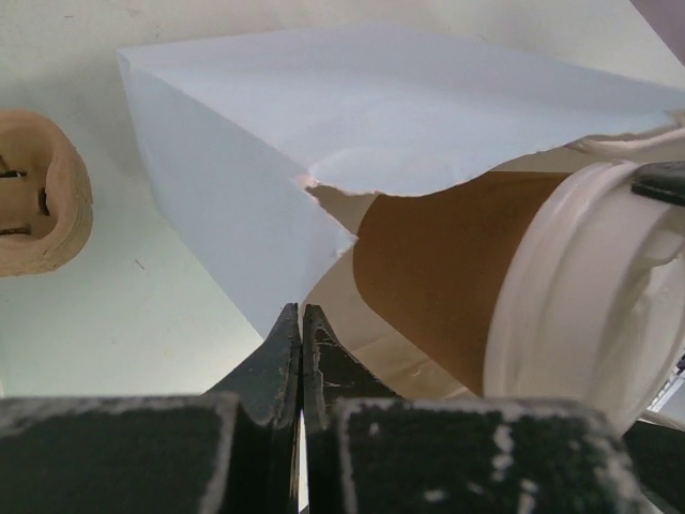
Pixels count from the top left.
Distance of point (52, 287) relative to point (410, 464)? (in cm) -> 39.1 cm.
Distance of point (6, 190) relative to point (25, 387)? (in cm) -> 14.7 cm.
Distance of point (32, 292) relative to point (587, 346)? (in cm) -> 37.7 cm.
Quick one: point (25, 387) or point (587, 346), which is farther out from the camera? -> Point (25, 387).
